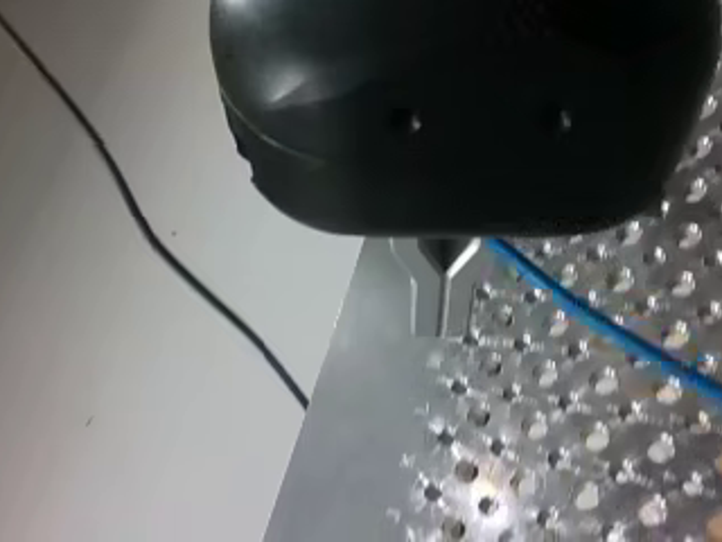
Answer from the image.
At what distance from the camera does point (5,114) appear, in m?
Around 2.026 m.
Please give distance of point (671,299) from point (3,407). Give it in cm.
I'd say 150.0 cm.
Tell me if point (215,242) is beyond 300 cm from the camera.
no
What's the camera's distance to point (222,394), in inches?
Close to 48.4 in.
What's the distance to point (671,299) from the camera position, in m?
Point (671,299) sits about 0.236 m away.
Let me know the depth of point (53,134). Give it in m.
Point (53,134) sits about 1.868 m away.
